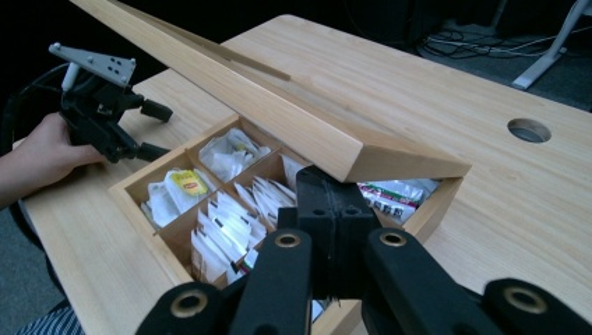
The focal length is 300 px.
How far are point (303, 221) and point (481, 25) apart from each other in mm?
2481

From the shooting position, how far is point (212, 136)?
32.3cm

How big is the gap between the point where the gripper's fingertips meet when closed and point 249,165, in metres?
0.19

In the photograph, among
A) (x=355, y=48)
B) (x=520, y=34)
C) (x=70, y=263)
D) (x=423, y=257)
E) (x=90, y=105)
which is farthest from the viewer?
(x=520, y=34)

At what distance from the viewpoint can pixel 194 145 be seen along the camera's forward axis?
0.31 m

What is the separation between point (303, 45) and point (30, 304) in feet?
3.82

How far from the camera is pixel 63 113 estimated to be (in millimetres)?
339

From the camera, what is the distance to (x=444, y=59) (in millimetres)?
1753

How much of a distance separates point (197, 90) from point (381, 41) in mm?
1542

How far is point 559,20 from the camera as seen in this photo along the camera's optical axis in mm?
1779

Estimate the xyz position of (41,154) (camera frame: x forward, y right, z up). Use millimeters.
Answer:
(345, -291, 16)

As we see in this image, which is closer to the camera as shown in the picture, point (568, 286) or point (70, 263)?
point (568, 286)

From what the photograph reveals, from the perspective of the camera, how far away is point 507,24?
6.096 ft

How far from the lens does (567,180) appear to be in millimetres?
338

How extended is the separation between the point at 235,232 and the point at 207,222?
0.03 meters

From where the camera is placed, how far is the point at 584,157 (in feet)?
1.18

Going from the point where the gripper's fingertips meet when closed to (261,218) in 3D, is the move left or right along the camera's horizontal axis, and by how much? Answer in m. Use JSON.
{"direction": "left", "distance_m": 0.036}

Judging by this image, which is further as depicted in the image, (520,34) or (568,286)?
(520,34)

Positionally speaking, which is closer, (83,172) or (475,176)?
(475,176)

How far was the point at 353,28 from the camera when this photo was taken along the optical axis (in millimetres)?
1814

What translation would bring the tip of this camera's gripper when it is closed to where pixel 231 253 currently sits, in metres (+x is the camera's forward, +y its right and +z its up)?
(0.129, -0.060, -0.059)

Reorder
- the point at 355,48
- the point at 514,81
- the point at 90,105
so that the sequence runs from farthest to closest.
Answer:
the point at 514,81 > the point at 355,48 > the point at 90,105

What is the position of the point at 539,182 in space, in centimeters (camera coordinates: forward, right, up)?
(33.9, 27.6, -1.6)

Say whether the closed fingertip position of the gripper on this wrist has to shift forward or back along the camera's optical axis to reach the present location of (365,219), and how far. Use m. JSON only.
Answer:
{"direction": "back", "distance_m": 0.036}

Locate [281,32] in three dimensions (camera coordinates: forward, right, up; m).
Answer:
(0.637, -0.028, 0.286)

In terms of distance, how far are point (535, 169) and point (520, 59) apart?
5.853 feet

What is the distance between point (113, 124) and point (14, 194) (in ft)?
0.46
